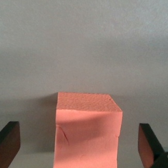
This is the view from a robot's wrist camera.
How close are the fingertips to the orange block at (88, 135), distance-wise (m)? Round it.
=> 0.01 m
